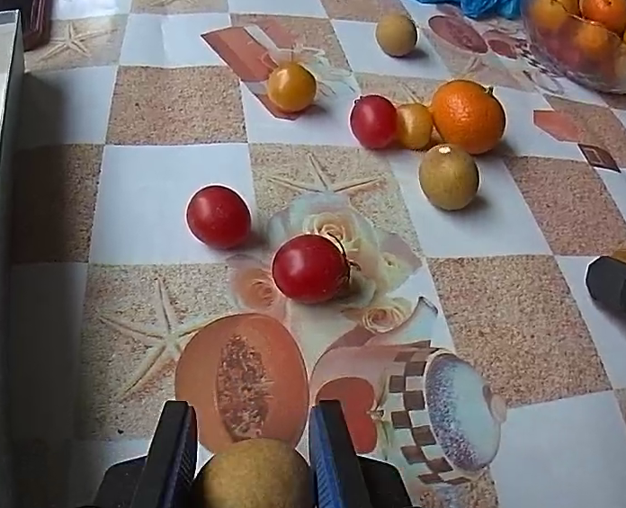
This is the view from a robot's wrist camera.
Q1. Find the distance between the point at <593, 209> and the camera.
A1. 0.259 meters

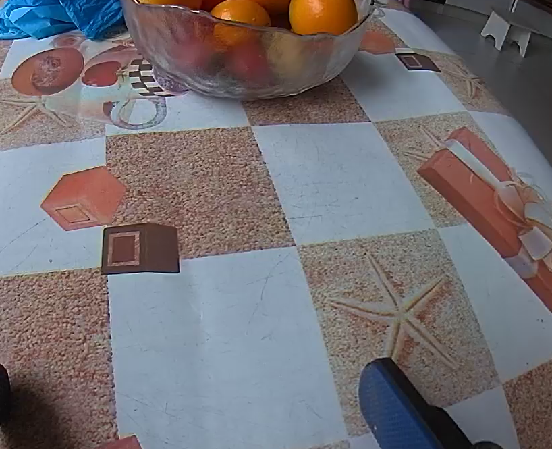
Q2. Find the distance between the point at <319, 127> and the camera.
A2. 0.190 meters

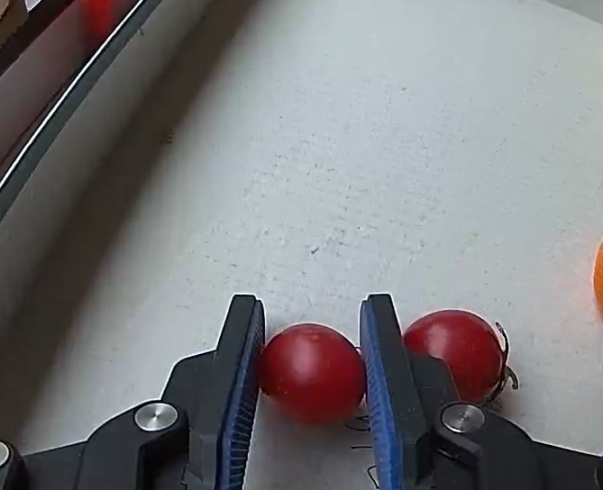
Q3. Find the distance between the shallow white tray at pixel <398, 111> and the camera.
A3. 0.180 meters

